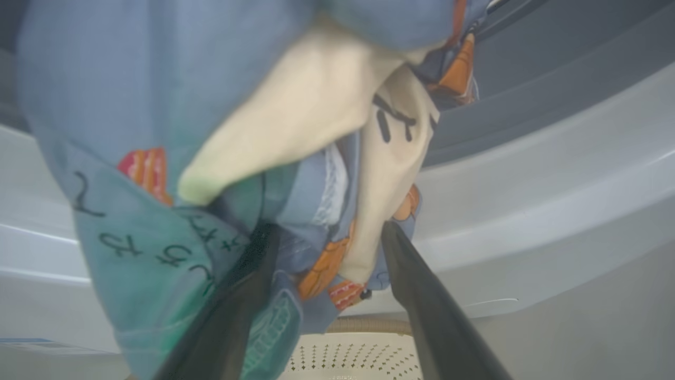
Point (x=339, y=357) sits 0.257 metres from the camera.
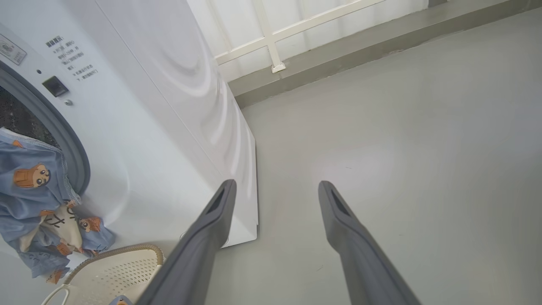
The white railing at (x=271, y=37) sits 0.923 metres from the camera.
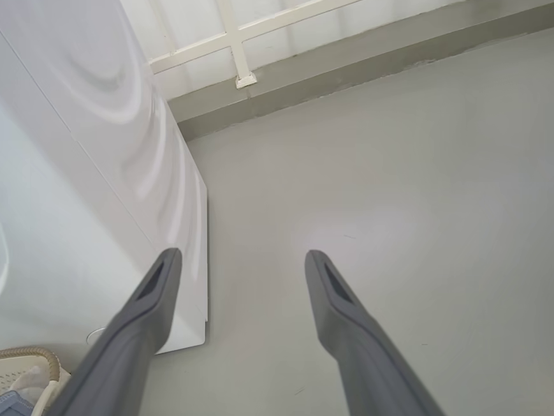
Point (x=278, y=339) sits 0.461 metres from the camera.
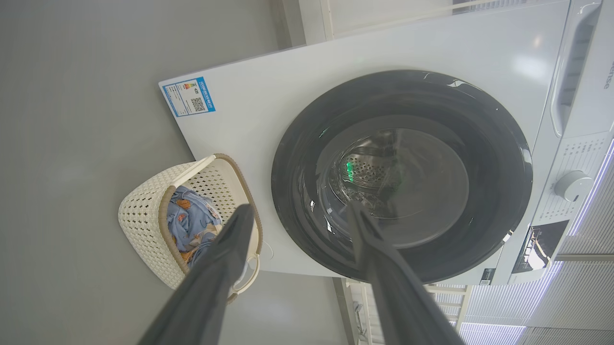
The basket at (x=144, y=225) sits 0.372 metres from the camera.
